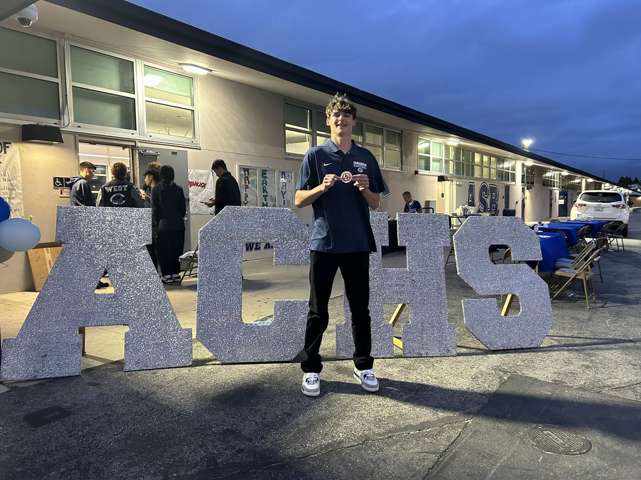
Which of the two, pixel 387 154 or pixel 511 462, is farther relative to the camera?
pixel 387 154

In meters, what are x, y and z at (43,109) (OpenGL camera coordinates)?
(-4.36, 2.07, -6.73)

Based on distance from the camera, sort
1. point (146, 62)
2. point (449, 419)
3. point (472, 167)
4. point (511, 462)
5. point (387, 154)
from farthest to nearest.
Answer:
point (472, 167) → point (387, 154) → point (146, 62) → point (449, 419) → point (511, 462)

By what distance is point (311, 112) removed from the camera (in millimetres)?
12227

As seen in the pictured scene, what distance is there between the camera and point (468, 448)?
2271 mm

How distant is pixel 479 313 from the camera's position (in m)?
3.76

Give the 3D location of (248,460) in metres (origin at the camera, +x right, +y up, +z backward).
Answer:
(-0.37, -1.12, -2.17)

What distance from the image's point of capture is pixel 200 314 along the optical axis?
3.38 m

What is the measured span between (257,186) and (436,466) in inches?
349

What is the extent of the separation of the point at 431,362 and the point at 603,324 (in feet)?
8.38

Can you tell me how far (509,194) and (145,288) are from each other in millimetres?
27837

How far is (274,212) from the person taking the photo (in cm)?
360

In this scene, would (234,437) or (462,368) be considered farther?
(462,368)

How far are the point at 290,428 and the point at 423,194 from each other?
1628 cm

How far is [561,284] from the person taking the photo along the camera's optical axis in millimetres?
6988

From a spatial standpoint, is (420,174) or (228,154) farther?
(420,174)

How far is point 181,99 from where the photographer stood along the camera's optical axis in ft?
28.9

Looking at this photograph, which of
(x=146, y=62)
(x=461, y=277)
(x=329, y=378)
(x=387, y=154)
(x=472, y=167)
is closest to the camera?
(x=329, y=378)

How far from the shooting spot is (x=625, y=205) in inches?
578

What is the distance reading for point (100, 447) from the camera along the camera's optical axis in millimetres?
2287

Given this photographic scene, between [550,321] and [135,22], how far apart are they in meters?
6.72

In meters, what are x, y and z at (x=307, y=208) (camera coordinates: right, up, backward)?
(-0.36, 0.87, -11.84)

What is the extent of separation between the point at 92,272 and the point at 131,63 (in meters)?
6.07
